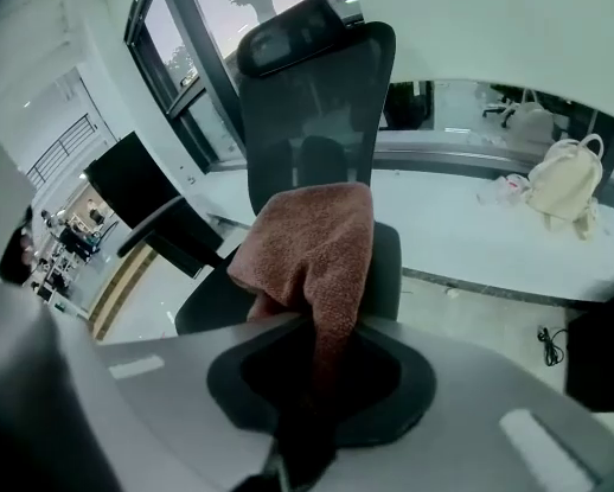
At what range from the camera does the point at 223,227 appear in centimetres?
168.6

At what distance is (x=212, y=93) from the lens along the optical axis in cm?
72.9

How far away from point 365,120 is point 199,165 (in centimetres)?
186.0

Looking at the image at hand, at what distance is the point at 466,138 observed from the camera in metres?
0.520

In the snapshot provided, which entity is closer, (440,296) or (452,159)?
(452,159)

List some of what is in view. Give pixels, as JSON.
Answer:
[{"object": "white bag", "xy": [561, 190]}, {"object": "cloth", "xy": [313, 256]}]

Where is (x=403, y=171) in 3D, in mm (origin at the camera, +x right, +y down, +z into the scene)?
(390, -299, 618)

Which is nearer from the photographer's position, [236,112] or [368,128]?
[368,128]

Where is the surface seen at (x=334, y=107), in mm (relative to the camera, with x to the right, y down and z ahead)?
(58, -323, 340)

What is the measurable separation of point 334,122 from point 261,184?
0.326 m

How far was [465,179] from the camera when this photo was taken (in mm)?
459

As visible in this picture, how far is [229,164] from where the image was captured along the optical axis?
140.4cm

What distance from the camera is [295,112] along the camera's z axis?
406 millimetres

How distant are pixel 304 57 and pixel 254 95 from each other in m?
0.223

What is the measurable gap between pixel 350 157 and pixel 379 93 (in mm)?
155

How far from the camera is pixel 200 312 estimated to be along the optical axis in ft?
1.628

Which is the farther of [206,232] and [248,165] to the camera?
[206,232]

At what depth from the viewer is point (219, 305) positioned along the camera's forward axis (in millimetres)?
491
